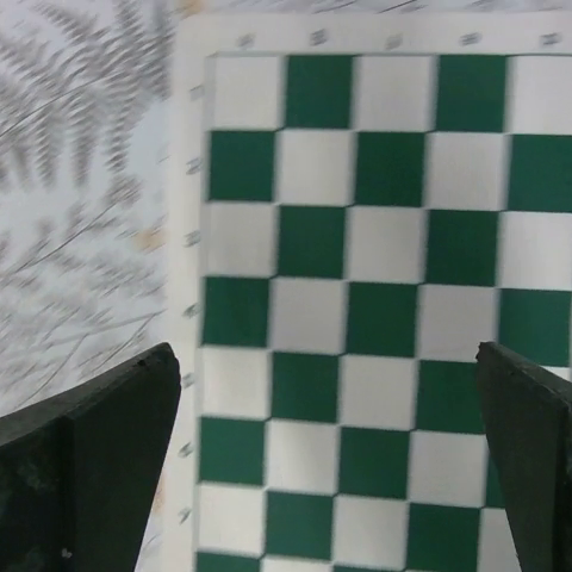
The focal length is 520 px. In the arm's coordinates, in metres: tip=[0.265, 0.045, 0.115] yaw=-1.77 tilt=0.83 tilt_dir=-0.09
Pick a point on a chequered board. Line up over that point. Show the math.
Chequered board: at (560, 205)
Spot straight below the gripper: (354, 318)
Error right in the image ≈ 0.098 m
Error up in the image ≈ 0.055 m
Image right, in the arm's axes = (cos(yaw), sin(yaw)) = (cos(-1.77), sin(-1.77)) = (-0.198, -0.980)
Image up, in the arm's axes = (-sin(yaw), cos(yaw)) = (0.980, -0.198)
Move = error right · image right + error up · image up = 0.098 · (-0.198, -0.980) + 0.055 · (0.980, -0.198) = (0.034, -0.107) m
Target = tip + move = (0.265, 0.045) + (0.034, -0.107) = (0.299, -0.062) m
Distance to move = √(0.034² + (-0.107)²) = 0.112 m
Lined up before moving (within 0.02 m)? 0.112 ≥ 0.02, so no
